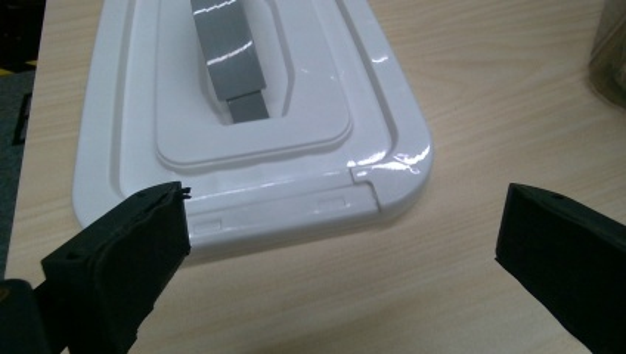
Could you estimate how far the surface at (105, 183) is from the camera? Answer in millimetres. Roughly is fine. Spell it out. One hundred forty-six millimetres
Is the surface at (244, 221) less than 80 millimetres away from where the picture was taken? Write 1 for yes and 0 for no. 0
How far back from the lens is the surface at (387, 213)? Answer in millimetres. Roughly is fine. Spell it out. One hundred forty-eight millimetres
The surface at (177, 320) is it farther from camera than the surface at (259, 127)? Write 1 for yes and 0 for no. 0
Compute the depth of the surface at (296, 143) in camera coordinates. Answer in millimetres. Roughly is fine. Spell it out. One hundred fifty-eight millimetres
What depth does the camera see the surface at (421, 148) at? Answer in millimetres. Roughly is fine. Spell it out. One hundred fifty-seven millimetres
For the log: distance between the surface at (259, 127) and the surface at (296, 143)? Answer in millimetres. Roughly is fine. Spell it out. Twenty-one millimetres
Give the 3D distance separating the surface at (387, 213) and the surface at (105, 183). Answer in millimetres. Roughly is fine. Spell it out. One hundred thirty millimetres
